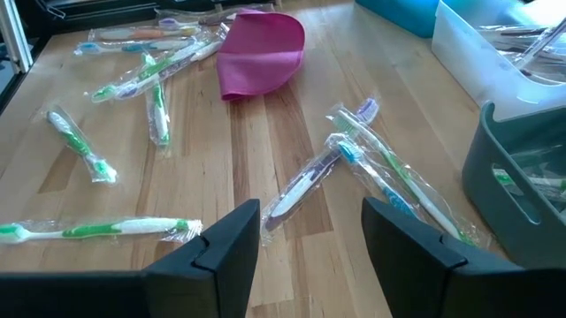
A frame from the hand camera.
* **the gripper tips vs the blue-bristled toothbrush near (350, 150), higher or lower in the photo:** lower
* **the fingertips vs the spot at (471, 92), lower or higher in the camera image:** lower
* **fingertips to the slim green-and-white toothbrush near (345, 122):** 21.3 centimeters
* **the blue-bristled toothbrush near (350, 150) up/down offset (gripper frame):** down 3.7 centimeters
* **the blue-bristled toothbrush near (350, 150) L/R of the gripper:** right
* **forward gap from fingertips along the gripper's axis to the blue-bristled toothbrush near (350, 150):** 17.2 centimeters
